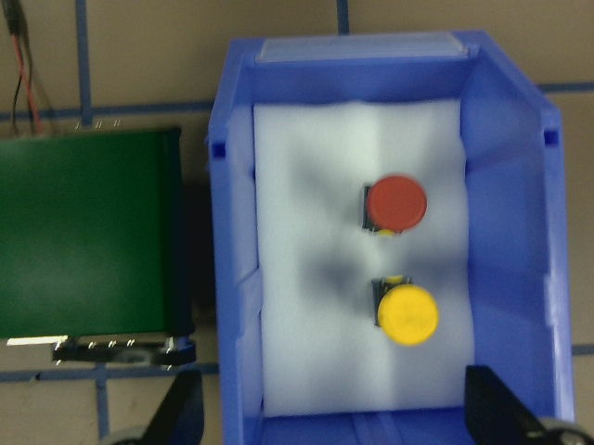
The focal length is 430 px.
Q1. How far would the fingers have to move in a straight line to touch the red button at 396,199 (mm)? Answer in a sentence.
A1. From the fingertips, the distance to the red button at 396,199 comes to 143 millimeters.

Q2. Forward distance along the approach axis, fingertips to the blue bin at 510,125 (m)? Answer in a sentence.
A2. The approach depth from the fingertips to the blue bin at 510,125 is about 0.135 meters.

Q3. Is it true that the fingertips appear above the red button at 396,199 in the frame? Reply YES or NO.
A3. NO.

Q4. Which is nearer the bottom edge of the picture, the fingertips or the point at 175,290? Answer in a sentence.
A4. The fingertips are nearer the bottom of the picture than the point at 175,290.

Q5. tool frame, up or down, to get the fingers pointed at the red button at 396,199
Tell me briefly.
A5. The gripper should go up.

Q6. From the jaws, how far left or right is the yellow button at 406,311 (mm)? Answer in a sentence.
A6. I need to move sideways to line up with the yellow button at 406,311, and the move is 56 millimeters right.

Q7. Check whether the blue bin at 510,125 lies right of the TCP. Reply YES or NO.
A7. YES

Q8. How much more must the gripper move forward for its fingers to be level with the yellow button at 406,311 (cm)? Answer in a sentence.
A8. The yellow button at 406,311 lies ahead of the gripper tips, along the gripper axis, by 11.4 centimeters.

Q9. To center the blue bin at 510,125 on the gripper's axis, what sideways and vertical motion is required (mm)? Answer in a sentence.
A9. It's 127 millimeters right and 107 millimeters up in the gripper's frame.

